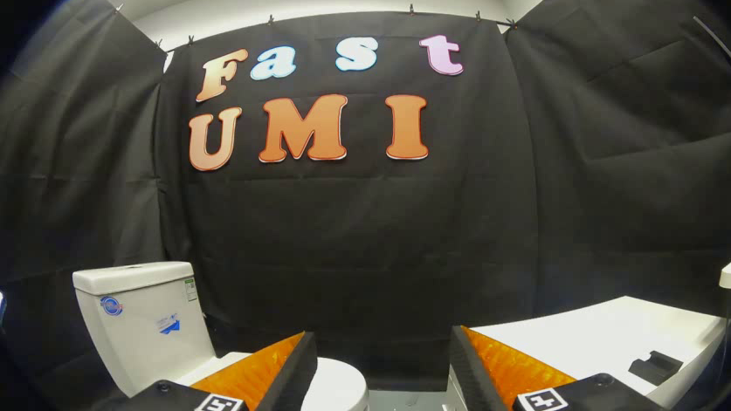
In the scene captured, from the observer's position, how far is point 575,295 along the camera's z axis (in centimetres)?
85.2

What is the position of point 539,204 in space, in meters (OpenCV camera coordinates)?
(0.736, -0.014, 1.058)

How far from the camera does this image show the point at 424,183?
1101 mm

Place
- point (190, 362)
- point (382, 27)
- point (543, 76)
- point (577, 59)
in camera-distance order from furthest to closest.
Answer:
point (382, 27), point (543, 76), point (577, 59), point (190, 362)

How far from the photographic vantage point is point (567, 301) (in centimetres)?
87.4

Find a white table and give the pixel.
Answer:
(603, 339)

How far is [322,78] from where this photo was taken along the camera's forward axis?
119.5cm

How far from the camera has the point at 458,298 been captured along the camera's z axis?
1.03 m

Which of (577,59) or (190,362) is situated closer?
(190,362)

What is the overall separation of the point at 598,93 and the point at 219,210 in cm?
173.0

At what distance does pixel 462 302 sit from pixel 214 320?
3.856ft

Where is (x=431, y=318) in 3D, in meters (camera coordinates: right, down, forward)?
(0.255, 0.516, 1.030)

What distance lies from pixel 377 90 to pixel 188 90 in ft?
3.68

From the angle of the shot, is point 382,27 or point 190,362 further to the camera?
point 382,27

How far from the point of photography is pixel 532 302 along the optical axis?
989 millimetres

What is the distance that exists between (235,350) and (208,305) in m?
0.29

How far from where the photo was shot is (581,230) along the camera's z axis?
2.857 feet

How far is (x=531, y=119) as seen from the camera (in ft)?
3.54
